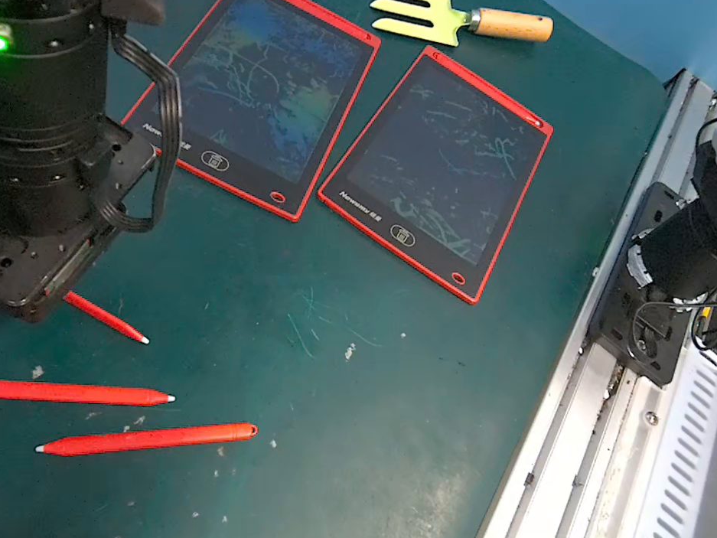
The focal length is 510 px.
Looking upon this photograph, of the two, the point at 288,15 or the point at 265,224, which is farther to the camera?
the point at 288,15

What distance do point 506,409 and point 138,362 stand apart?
242 mm

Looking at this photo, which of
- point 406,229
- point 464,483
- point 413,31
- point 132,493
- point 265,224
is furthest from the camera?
point 413,31

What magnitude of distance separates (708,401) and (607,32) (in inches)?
16.39

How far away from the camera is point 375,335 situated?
35.0cm

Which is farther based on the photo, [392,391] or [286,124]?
[286,124]

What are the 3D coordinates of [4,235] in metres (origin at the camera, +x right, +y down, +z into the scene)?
(-0.143, -0.012, 0.196)

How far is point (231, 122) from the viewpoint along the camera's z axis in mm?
390

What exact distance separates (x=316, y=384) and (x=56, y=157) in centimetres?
19.8

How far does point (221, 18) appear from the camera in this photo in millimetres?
434

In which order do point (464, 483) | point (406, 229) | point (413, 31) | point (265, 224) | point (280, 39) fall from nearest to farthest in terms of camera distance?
point (464, 483) → point (265, 224) → point (406, 229) → point (280, 39) → point (413, 31)

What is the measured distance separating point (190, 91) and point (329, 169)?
0.121 metres

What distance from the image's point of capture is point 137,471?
26.5 centimetres

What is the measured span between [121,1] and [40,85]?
34 millimetres

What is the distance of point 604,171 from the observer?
511 millimetres

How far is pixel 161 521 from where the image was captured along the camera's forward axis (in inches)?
10.17

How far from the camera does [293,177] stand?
38.5 cm

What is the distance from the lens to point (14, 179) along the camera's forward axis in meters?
0.172

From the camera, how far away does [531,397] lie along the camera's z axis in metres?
0.371

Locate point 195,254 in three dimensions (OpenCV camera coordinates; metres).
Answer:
(-0.109, -0.008, 0.331)

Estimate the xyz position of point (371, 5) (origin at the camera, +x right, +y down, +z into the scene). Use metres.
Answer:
(0.009, -0.238, 0.509)

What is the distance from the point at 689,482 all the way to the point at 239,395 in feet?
1.066
